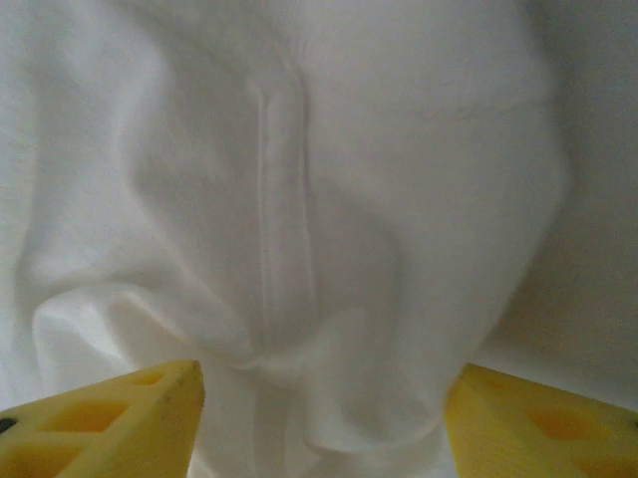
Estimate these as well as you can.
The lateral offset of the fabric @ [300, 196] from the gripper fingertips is 0.6 cm to the left.
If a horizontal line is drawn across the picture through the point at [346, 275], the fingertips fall below it.
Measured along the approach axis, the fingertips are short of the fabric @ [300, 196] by 2.0 cm.
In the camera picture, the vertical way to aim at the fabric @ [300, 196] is up.
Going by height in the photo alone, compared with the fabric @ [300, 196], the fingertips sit lower.
